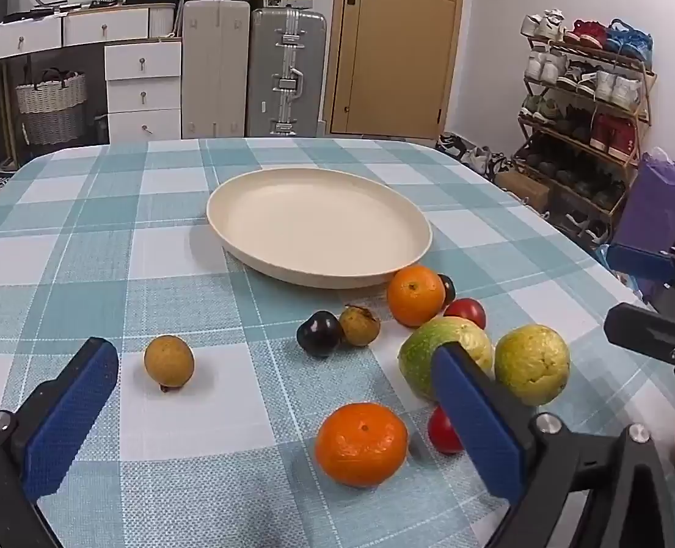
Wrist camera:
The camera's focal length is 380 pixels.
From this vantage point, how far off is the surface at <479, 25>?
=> About 2.256 meters.
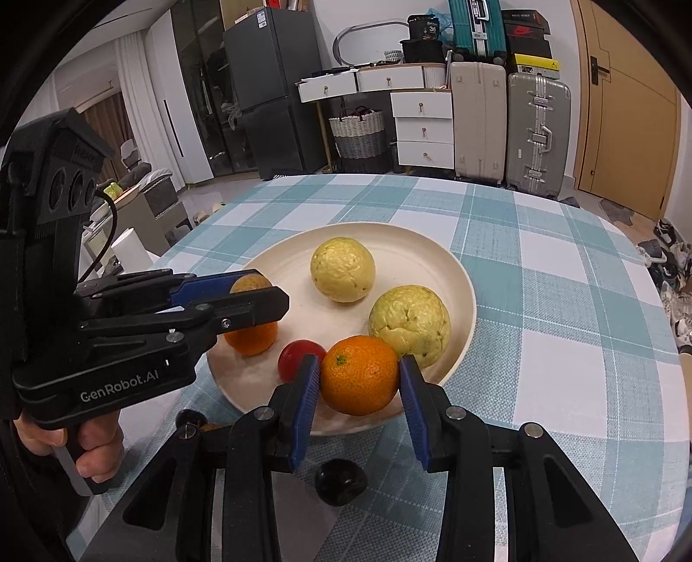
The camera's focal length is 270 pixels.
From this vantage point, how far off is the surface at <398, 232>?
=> About 0.260 meters.
